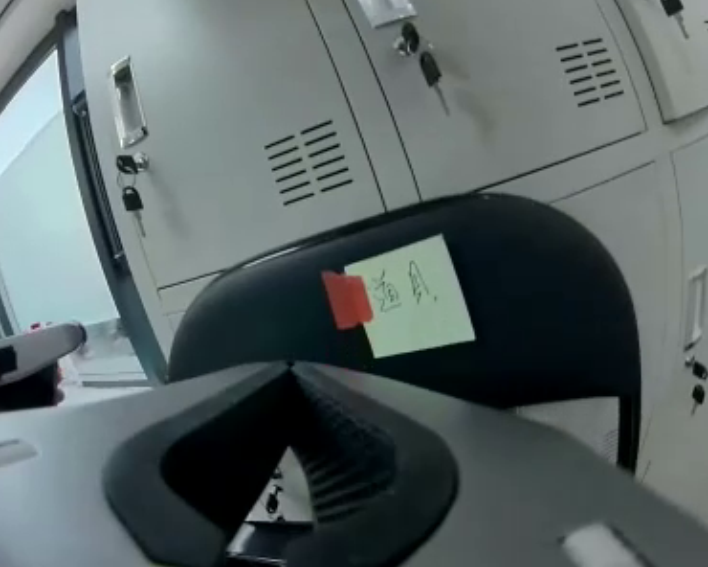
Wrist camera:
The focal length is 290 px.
As far as I can tell, point (x=393, y=217) is 22.2 cm from the camera.
As far as I can tell, point (x=154, y=211) is 24.6 cm from the camera.
As far as I can tell, point (x=486, y=259) is 20.2 cm from the camera.
As far as I can tell, point (x=90, y=73) is 19.4 cm from the camera.
As far as I can tell, point (x=333, y=255) is 22.3 cm from the camera.
